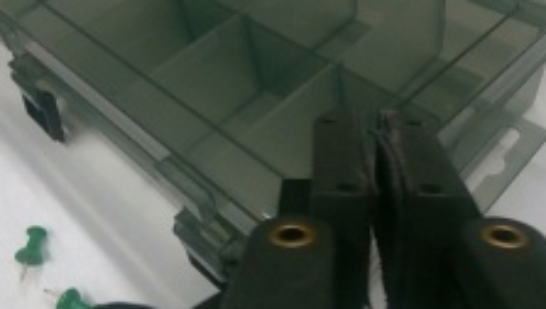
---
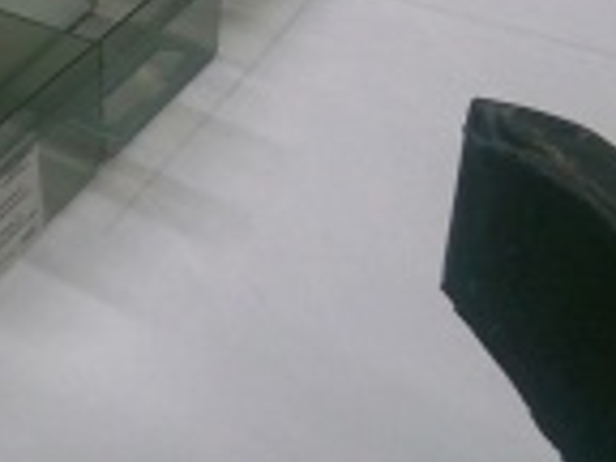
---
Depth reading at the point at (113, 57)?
Approximately 21.0 cm

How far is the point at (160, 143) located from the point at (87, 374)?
Approximately 7.7 cm

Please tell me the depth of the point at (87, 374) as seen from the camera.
Approximately 19.4 cm

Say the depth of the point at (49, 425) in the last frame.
Approximately 18.4 cm

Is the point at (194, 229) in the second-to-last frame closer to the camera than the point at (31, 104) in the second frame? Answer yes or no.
Yes

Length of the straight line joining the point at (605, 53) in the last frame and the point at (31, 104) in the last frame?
Approximately 17.9 cm

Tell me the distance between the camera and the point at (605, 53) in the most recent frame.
Approximately 29.3 cm

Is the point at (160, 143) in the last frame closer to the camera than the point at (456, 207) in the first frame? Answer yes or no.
No

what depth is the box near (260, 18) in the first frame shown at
Approximately 21.2 cm

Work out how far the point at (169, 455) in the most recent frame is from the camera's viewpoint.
Approximately 18.4 cm

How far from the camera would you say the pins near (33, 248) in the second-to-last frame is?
Approximately 19.9 cm

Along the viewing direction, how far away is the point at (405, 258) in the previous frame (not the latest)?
Approximately 7.6 cm

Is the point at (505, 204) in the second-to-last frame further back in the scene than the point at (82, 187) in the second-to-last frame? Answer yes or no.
No

